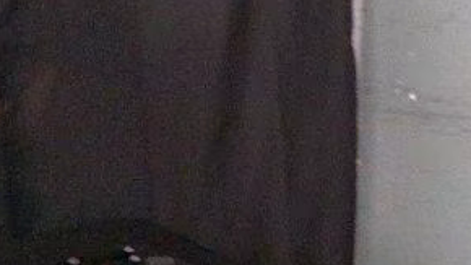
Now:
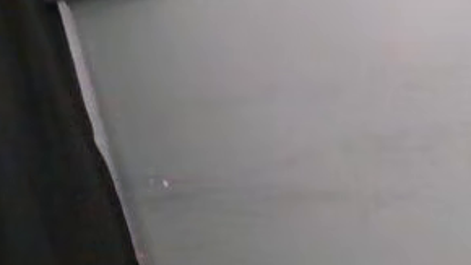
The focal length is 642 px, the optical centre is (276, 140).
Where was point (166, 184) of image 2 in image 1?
[413, 98]
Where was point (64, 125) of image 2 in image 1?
[328, 10]
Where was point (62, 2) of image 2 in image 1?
out of view
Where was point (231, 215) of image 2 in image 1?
out of view
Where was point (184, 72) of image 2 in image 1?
out of view
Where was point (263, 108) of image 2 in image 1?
out of view
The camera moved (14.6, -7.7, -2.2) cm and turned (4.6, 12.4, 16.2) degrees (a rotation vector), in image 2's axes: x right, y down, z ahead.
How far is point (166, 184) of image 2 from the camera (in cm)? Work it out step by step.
Same point in image 1: (413, 98)
Lens distortion: small
Corrected for the turn = (413, 98) rotated by (-4.6, -12.4, -16.2) degrees = (264, 133)
Shift in x = 264 - 166 = 98 px
Pixels from centre = 264 - 276 = -12 px
Depth = (focal length * move right - pixels from centre * move ahead) / shift = (642 * 14.6 - (-12) * (-2.2)) / 98 = (9373.2 - 26.4) / 98 = 9346.8 / 98 = 95.4 cm
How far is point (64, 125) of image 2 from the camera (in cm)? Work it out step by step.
Same point in image 1: (328, 10)
Lens distortion: small
Corrected for the turn = (328, 10) rotated by (-4.6, -12.4, -16.2) degrees = (159, 72)
Shift in x = 159 - 64 = 95 px
Pixels from centre = 159 - 276 = -117 px
Depth = (focal length * move right - pixels from centre * move ahead) / shift = (642 * 14.6 - (-117) * (-2.2)) / 95 = (9373.2 - 257.4) / 95 = 9115.8 / 95 = 96.0 cm
